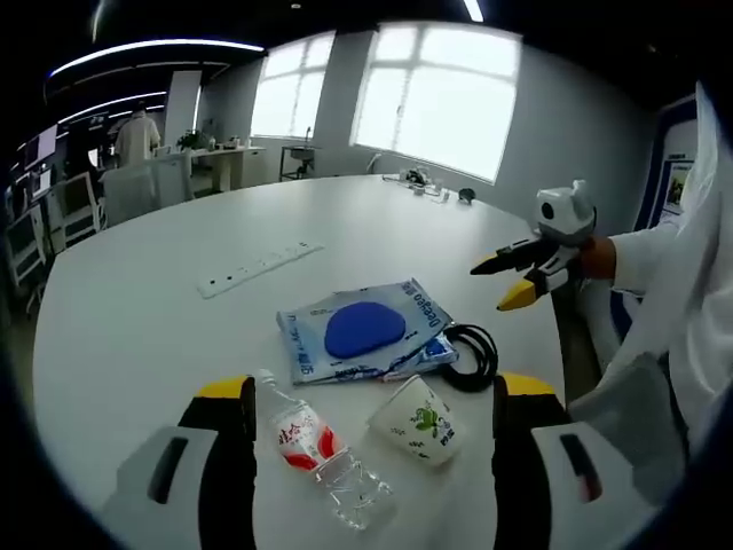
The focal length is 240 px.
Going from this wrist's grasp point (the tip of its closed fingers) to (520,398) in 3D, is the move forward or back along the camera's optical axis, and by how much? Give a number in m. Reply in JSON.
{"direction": "back", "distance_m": 0.056}

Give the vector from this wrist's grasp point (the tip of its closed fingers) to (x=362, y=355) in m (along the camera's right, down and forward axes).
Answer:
(-0.013, 0.052, 0.164)

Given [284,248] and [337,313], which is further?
[284,248]

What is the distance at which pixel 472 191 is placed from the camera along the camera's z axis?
1573 mm

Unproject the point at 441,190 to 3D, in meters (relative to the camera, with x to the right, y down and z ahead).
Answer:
(0.492, -0.610, 1.675)

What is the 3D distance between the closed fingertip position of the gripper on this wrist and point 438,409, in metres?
0.116

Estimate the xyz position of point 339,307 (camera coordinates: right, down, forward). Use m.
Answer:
(-0.049, 0.048, 0.331)

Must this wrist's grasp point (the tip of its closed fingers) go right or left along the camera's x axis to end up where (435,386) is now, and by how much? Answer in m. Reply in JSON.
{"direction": "right", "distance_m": 0.080}

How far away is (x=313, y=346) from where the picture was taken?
283 mm

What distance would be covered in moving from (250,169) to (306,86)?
4.801 ft

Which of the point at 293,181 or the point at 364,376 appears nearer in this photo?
the point at 364,376

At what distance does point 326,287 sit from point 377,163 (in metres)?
2.478

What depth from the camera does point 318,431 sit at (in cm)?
15.7

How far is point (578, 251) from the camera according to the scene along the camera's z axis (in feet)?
0.749

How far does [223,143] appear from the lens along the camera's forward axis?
8.075 feet

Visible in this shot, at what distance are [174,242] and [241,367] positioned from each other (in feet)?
1.373

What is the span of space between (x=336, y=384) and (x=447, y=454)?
0.148 meters

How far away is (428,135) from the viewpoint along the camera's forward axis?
2193 mm

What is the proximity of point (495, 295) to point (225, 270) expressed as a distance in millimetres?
572

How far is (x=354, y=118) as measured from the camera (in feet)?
8.047

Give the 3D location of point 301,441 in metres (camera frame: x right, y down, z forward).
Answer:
(-0.056, 0.129, 0.146)

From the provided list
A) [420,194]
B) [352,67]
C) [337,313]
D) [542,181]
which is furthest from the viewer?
[352,67]

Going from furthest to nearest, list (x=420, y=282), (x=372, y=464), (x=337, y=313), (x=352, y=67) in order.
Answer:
(x=352, y=67), (x=420, y=282), (x=337, y=313), (x=372, y=464)

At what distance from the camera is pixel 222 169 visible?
293.4 centimetres

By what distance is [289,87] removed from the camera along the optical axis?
273.9 cm

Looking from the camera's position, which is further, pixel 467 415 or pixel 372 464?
pixel 467 415

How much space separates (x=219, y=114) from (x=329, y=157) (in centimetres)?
370.4
